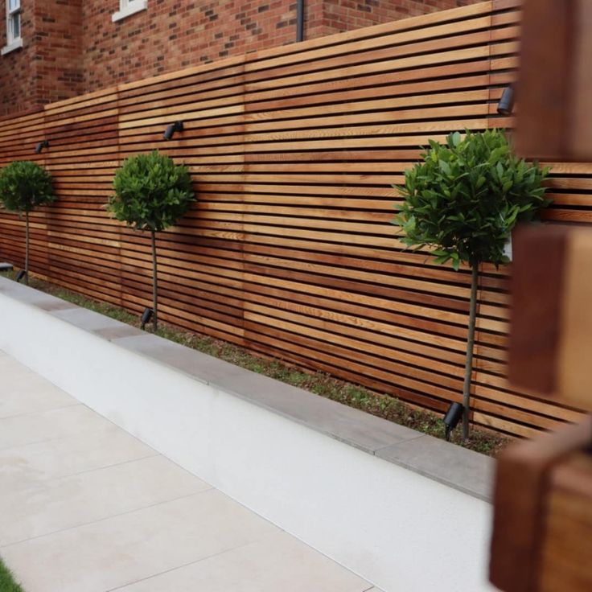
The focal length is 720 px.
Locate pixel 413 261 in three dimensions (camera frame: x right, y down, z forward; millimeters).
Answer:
(731, -213, 4504)

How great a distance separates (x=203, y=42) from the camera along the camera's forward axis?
28.0 ft

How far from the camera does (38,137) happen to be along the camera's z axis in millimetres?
10047

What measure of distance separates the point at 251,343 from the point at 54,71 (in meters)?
8.45

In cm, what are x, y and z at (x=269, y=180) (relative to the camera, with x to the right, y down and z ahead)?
(-21, -91, 568)

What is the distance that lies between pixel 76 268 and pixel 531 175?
7051mm

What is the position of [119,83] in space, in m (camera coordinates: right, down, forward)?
(-2.63, -3.17, 10.76)

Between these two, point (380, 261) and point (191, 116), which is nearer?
point (380, 261)

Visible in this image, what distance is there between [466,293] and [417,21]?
167cm

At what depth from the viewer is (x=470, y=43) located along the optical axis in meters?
4.04

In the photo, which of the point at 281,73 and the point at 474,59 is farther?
the point at 281,73

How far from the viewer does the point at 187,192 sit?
641cm

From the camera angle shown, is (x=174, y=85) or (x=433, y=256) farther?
(x=174, y=85)

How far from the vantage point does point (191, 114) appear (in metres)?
6.58

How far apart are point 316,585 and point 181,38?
23.9ft

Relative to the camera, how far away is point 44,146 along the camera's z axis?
9.72 meters

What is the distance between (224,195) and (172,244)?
1053 mm

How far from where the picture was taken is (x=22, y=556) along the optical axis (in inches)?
147

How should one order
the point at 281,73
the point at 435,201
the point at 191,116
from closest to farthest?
the point at 435,201 → the point at 281,73 → the point at 191,116

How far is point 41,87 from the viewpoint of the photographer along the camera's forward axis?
1245cm

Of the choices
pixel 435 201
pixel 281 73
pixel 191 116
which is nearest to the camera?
pixel 435 201

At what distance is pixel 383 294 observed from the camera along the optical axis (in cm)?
473

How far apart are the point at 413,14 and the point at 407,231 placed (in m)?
4.82
